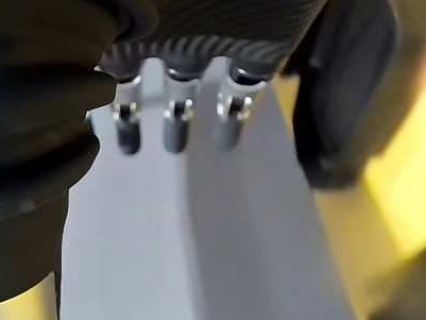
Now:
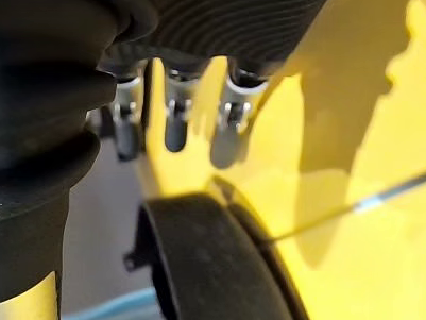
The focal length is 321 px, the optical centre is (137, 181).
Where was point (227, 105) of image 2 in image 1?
on the gripper
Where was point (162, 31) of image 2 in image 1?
on the gripper
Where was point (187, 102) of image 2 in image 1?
on the gripper
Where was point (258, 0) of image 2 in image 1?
on the gripper
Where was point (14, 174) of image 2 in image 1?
on the gripper
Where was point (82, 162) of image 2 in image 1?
on the gripper
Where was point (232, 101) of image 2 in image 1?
on the gripper
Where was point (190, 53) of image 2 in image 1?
on the gripper
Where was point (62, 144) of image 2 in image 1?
on the gripper
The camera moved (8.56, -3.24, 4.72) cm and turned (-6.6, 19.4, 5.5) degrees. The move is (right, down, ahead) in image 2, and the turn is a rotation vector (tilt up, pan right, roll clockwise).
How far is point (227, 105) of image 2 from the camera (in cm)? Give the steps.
Same point in image 1: it moves with the camera, so can't triangulate
Estimated depth: about 14.3 cm
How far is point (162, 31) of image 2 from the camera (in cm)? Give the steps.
Same point in image 1: it moves with the camera, so can't triangulate
Estimated depth: about 8.8 cm
